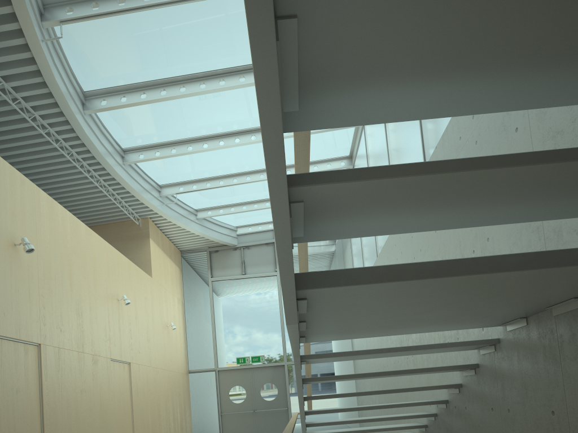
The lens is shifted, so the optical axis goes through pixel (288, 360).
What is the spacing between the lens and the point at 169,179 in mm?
10351

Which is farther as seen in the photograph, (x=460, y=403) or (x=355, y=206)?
(x=460, y=403)

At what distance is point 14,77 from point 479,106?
22.2ft

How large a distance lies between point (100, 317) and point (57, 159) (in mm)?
2745

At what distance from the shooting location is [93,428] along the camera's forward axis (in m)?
7.22

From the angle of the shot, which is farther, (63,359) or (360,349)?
(360,349)

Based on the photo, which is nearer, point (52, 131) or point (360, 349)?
point (52, 131)

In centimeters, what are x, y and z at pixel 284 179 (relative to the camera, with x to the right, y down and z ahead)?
(-1, -46, 121)

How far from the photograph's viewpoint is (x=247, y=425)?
13.6m

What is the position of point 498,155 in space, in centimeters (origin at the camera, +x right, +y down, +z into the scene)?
(57, -56, 132)

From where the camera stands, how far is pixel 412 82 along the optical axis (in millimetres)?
1164

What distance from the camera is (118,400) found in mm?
8390

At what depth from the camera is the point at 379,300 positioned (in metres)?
2.17

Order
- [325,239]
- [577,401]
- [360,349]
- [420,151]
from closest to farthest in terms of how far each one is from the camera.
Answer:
[325,239] → [577,401] → [420,151] → [360,349]

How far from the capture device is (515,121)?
3.10 m

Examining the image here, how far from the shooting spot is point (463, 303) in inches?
94.9

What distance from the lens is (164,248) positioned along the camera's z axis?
12.2 m

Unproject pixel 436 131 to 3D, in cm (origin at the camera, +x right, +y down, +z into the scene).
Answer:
(147, -228, 479)

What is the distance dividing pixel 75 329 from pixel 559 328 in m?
6.22

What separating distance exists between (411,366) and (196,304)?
8.67m

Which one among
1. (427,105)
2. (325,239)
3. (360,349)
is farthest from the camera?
(360,349)

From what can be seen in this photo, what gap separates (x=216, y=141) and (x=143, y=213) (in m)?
2.78

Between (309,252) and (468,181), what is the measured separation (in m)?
12.8
